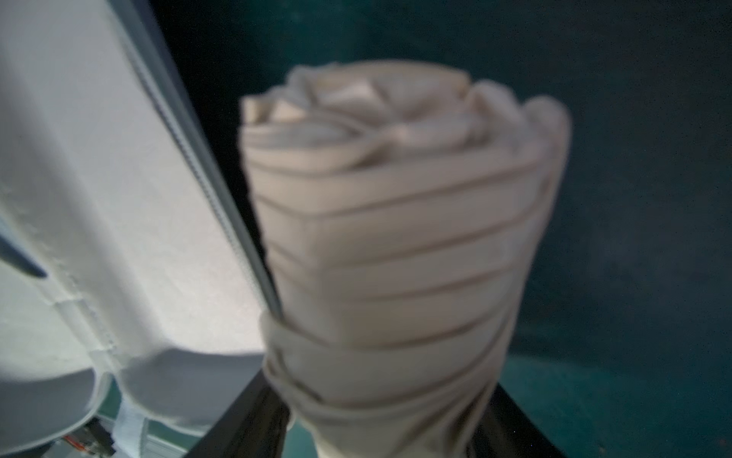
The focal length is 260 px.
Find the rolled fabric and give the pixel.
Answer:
[396, 237]

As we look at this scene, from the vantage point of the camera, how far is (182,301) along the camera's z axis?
0.10 meters

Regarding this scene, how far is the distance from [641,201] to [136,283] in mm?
170

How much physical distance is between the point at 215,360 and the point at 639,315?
161 millimetres

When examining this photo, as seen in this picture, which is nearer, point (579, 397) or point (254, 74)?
point (254, 74)

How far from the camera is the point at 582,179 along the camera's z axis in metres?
0.06

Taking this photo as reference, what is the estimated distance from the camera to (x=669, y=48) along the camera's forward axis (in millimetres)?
51

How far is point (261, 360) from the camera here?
0.12m

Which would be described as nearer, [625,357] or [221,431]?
[221,431]

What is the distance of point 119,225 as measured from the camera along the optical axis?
9.1 centimetres

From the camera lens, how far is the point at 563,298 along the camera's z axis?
0.258ft

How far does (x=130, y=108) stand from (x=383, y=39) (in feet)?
0.23

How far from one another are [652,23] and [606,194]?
3.4cm

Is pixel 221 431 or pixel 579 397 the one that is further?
pixel 579 397

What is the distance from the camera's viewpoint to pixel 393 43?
6.3 cm

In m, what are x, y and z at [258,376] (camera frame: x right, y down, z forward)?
(-0.032, 0.044, 0.077)

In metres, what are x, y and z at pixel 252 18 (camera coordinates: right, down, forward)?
(-0.029, -0.048, 0.066)

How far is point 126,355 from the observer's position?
120 millimetres
